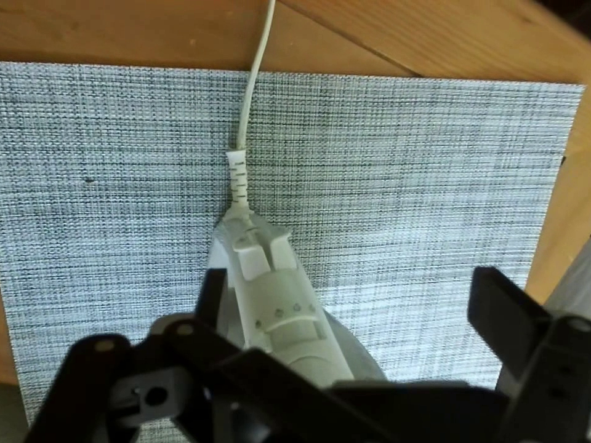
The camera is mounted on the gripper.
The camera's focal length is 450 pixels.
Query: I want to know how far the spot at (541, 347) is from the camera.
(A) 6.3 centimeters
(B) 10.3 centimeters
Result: (B) 10.3 centimeters
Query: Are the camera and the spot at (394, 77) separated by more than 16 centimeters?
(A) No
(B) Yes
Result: (B) Yes
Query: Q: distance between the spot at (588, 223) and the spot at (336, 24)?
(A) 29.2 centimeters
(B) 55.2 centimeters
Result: (A) 29.2 centimeters
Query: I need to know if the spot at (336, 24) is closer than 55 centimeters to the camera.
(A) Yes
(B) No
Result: (A) Yes
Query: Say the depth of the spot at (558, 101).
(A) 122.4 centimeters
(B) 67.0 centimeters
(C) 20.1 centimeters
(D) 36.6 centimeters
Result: (D) 36.6 centimeters
